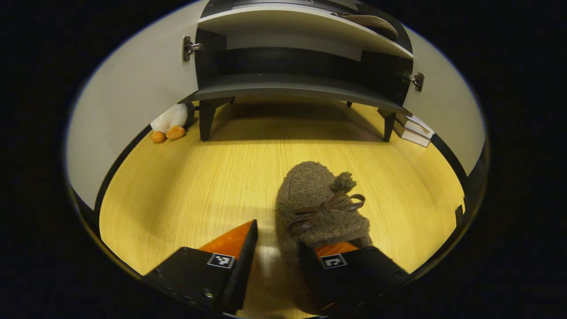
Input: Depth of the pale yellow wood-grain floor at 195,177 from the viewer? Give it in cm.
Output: It's about 20.3 centimetres away.
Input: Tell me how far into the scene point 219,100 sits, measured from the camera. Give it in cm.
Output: Looks like 24.7 centimetres.
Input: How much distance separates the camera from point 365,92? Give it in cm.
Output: Looks like 24.4 centimetres.
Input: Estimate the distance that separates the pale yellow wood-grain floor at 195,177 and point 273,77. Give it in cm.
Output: Roughly 28.5 centimetres in a straight line.
